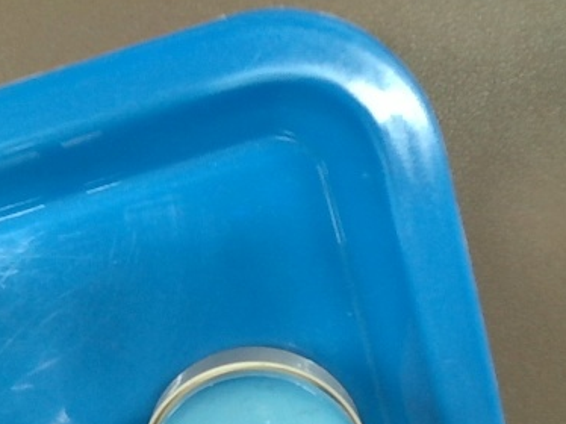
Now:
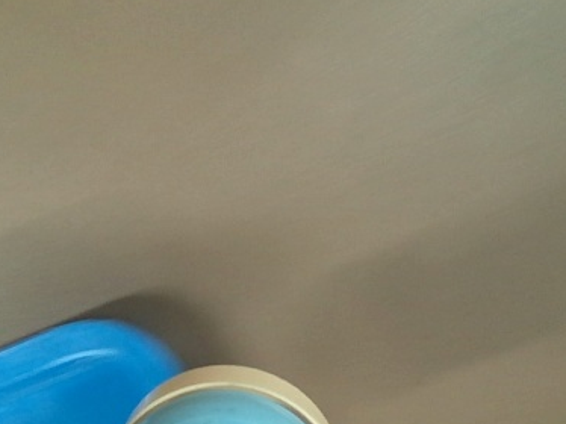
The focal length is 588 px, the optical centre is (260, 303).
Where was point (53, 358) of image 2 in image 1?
[238, 58]
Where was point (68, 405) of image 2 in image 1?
[207, 209]
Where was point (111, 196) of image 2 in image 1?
out of view
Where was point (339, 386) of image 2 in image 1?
out of view
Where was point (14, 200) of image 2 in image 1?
out of view
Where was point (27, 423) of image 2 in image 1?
[132, 235]
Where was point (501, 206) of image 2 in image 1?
out of view
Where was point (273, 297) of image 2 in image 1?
out of view
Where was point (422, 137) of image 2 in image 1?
out of view
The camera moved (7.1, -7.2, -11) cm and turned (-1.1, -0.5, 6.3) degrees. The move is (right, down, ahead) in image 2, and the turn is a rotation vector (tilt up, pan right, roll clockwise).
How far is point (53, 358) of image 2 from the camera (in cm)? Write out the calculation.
Same point in image 1: (238, 58)
Lens distortion: small
Without the rotation = (238, 58) rotated by (1.1, 0.5, -6.3) degrees = (215, 48)
Parallax in y = 48 - 358 = -310 px
Pixels from centre = 48 - 303 = -255 px
Depth = (focal length * move down - pixels from centre * move ahead) / parallax = (588 * (-7.2) - (-255) * (-11)) / (-310) = (-4233.6 - 2805) / (-310) = -7038.6 / (-310) = 22.7 cm
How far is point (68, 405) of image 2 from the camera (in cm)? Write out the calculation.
Same point in image 1: (207, 209)
Lens distortion: small
Without the rotation = (207, 209) rotated by (1.1, 0.5, -6.3) degrees = (201, 204)
Parallax in y = 204 - 405 = -201 px
Pixels from centre = 204 - 303 = -99 px
Depth = (focal length * move down - pixels from centre * move ahead) / parallax = (588 * (-7.2) - (-99) * (-11)) / (-201) = (-4233.6 - 1089) / (-201) = -5322.6 / (-201) = 26.5 cm
